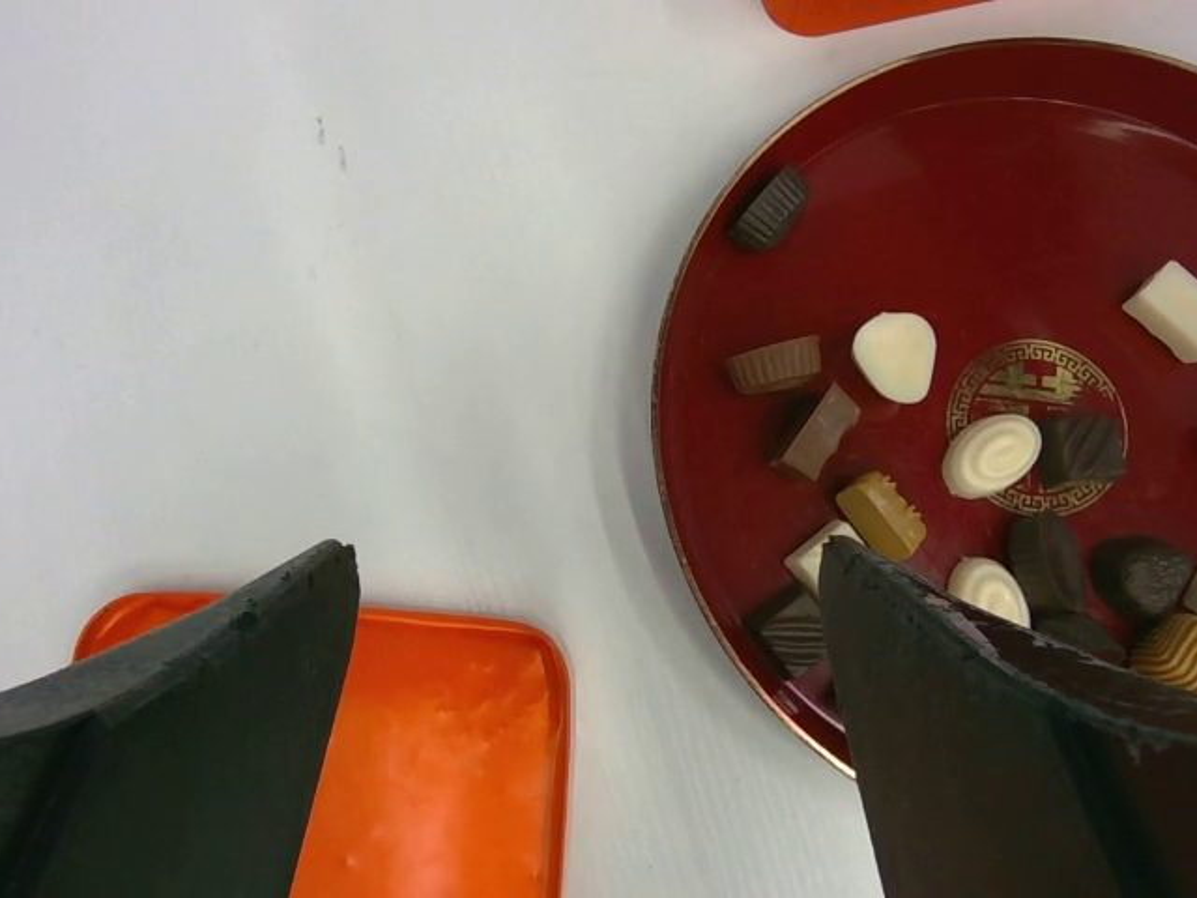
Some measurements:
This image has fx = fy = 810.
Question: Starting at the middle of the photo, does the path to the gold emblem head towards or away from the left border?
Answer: away from

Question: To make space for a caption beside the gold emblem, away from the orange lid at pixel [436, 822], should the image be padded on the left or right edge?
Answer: right

